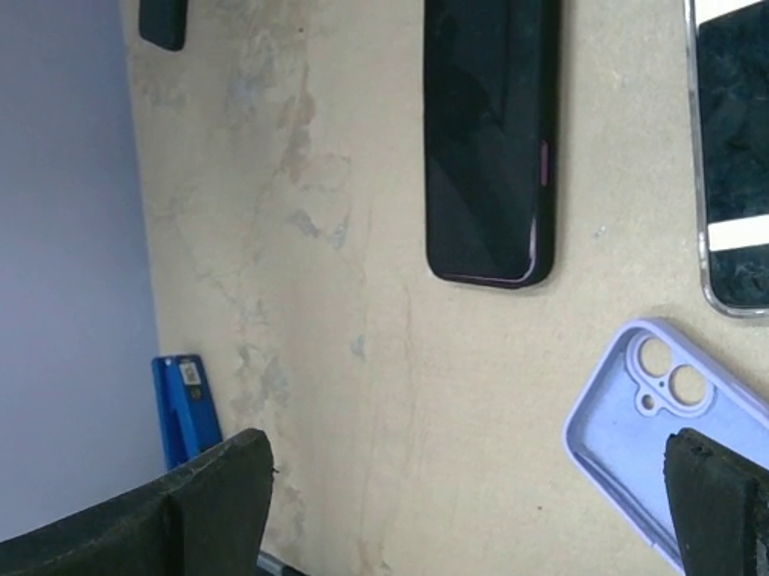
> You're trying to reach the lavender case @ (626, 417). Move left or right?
Right
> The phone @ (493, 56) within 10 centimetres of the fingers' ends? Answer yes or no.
No
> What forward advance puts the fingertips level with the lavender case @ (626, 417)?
78 millimetres
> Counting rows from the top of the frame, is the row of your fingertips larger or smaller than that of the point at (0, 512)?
Smaller
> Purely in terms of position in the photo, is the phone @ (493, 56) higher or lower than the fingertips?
Higher
